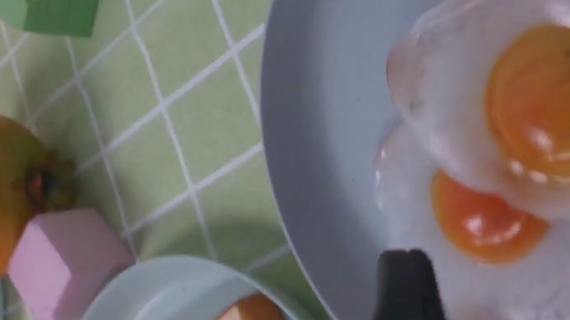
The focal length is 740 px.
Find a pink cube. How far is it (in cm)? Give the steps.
Pixel: (70, 256)
Edge pixels: (26, 227), (97, 294)
Size in the image = √((97 − 26)² + (294 − 227)²) = 98 px
Actual size ≈ 4.3 cm
Distance from the camera = focal length × actual size / size in the image = 740 × 4.3 / 98 = 32.5 cm
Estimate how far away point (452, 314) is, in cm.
23.2
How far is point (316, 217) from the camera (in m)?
0.26
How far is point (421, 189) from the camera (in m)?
0.24
